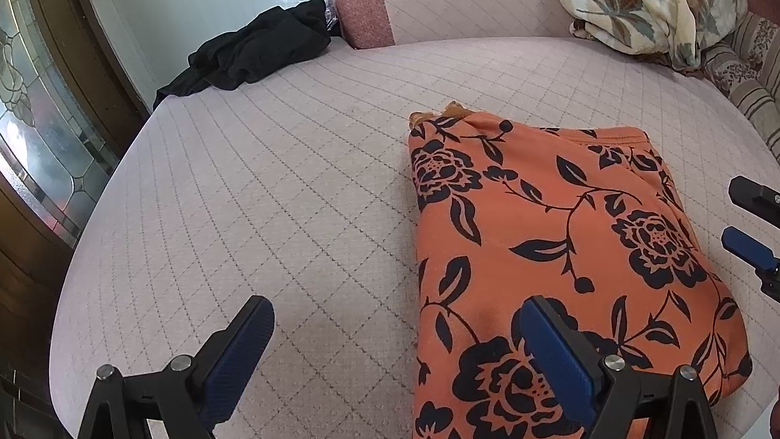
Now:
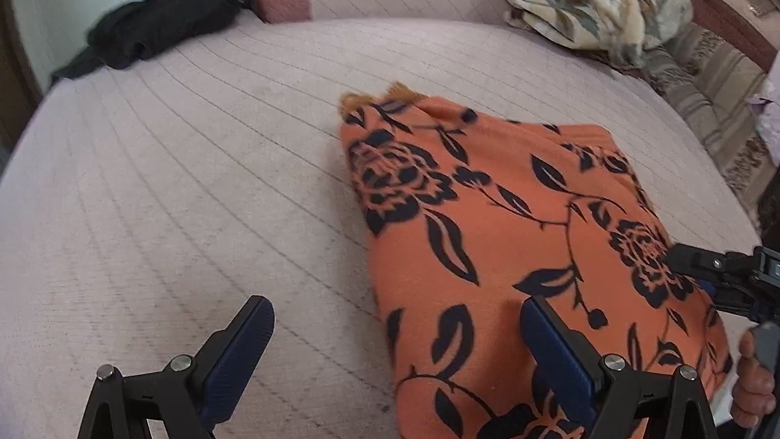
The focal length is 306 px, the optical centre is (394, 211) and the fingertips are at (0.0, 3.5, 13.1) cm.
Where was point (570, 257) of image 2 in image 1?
[567, 234]
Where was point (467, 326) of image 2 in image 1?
[466, 271]
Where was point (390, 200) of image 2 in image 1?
[432, 188]
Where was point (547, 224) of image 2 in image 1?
[552, 208]
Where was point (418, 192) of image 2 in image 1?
[451, 183]
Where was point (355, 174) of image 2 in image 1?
[414, 173]
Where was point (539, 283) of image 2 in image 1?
[533, 250]
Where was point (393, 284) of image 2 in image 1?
[425, 242]
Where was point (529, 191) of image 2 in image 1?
[548, 184]
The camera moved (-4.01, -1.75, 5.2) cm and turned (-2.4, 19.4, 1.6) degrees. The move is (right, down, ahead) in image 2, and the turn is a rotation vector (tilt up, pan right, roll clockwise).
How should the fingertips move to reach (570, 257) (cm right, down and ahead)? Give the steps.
Same point in image 1: (567, 234)
Lens distortion: noticeable, but triangulation still works here
With the camera's turn undone = (567, 234) rotated by (2.4, -19.4, -1.6) degrees = (449, 216)
Shift in x = 449 − 570 = -121 px
Pixels from centre = 449 − 394 = 55 px
Depth = (focal length × move right − pixels from centre × move ahead) / shift = (306 × (-4.01) − 55 × 5.2) / (-121) = (-1227.06 − 286) / (-121) = -1513.06 / (-121) = 12.5 cm
Right of the camera ≈ 8.2 cm
Down from the camera ≈ 2.1 cm
Offset = (right, down, depth) − fingertips = (8.2, 2.1, 12.5) − (0.0, 3.5, 13.1) = (8.2, -1.4, -0.6) cm
Between the fingers? no
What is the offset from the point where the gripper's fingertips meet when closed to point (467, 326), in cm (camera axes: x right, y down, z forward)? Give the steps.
Same point in image 1: (466, 271)
Lens distortion: small
With the camera's turn undone = (466, 271) rotated by (2.4, -19.4, -1.6) degrees = (362, 256)
Shift in x = 362 − 467 = -105 px
Pixels from centre = 362 − 394 = -32 px
Depth = (focal length × move right − pixels from centre × move ahead) / shift = (306 × (-4.01) − (-32) × 5.2) / (-105) = (-1227.06 − (-166.4)) / (-105) = -1060.66 / (-105) = 10.1 cm
Right of the camera ≈ 2.6 cm
Down from the camera ≈ 4.1 cm
Offset = (right, down, depth) − fingertips = (2.6, 4.1, 10.1) − (0.0, 3.5, 13.1) = (2.6, 0.6, -3.0) cm
Between the fingers? maybe
